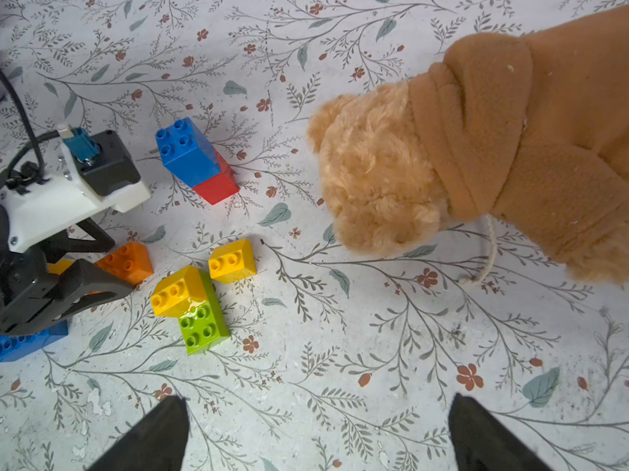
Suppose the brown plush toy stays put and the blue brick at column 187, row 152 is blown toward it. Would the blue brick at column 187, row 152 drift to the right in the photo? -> Yes.
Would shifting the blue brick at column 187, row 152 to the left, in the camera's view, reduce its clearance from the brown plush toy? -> No.
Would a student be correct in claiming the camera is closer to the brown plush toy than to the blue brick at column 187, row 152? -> Yes.
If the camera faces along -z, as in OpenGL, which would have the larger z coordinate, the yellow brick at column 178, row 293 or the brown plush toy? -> The brown plush toy.
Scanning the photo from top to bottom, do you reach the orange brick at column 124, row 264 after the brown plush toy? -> Yes.
